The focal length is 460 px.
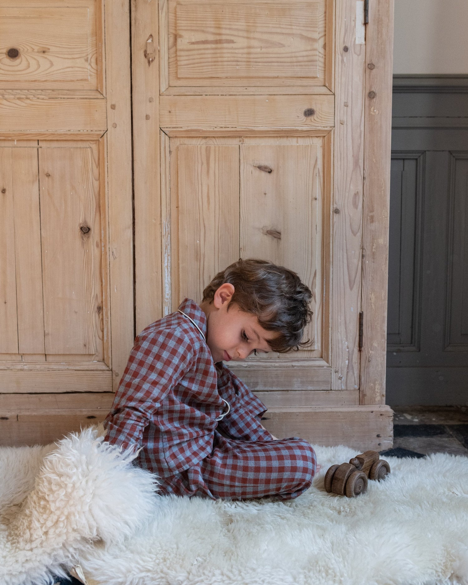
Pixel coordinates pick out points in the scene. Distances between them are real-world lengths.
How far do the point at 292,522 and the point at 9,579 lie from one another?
54cm

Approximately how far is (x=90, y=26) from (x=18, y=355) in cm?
98

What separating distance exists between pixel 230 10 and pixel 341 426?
1.25 metres

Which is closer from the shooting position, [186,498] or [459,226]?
[186,498]

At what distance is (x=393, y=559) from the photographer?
0.80 metres

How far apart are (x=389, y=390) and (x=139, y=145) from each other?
1.33 m

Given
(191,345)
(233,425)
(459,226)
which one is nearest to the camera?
(191,345)

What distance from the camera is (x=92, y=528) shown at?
2.74 feet

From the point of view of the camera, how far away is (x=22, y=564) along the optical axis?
826 mm

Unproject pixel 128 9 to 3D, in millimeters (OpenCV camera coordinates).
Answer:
(-297, -798, 1306)

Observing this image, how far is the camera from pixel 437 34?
176 cm

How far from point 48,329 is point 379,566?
107 cm

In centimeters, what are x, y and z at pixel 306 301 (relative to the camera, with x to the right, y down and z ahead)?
(18, 2, 114)

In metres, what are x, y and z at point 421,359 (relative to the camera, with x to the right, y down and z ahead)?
(0.75, 0.27, 1.87)

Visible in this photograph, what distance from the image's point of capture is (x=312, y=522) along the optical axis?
96cm

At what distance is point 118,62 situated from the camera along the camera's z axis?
1321 millimetres

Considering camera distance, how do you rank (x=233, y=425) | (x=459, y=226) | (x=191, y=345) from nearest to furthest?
(x=191, y=345)
(x=233, y=425)
(x=459, y=226)

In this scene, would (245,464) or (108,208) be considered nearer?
(245,464)

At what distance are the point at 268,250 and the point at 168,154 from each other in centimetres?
40

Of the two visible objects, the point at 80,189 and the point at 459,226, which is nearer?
the point at 80,189

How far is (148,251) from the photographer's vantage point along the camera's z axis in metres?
1.38

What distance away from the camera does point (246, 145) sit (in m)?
1.36

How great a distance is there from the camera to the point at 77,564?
84cm
